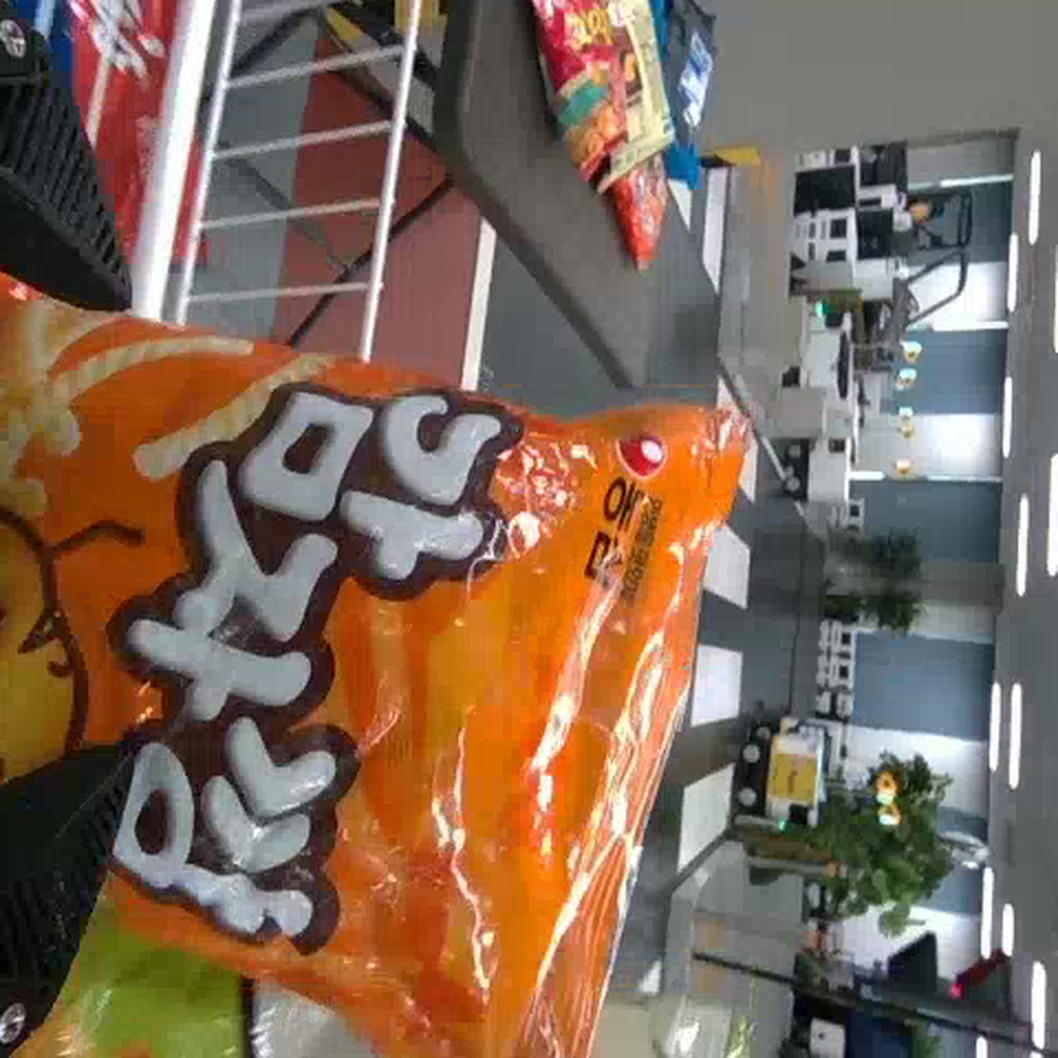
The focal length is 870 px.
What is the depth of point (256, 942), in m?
0.168
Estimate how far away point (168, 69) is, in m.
0.314
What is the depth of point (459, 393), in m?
0.197
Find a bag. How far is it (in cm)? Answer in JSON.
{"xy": [468, 662], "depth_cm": 17.3}
